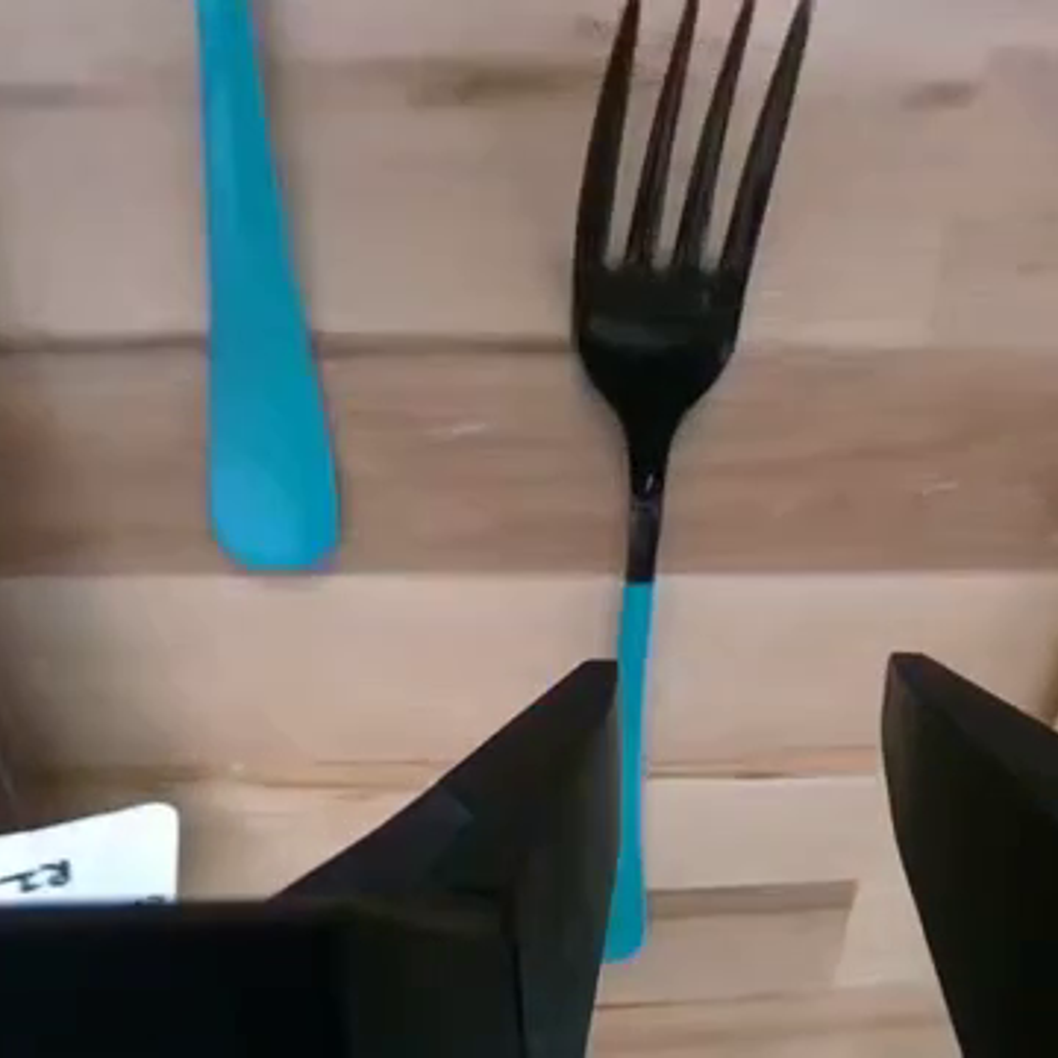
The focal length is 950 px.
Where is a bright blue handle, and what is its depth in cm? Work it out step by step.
Location: (271, 454)
Opposite edges: (263, 99), (275, 569)
Size in pixels = √((275 - 263)² + (569 - 99)²) = 470 px
Real size ≈ 7.3 cm
Distance = focal length × real size / size in pixels = 950 × 7.3 / 470 = 14.8 cm
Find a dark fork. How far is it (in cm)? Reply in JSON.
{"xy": [656, 307], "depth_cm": 14.7}
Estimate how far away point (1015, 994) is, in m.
0.073
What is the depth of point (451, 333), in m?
0.148
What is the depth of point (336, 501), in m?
0.156
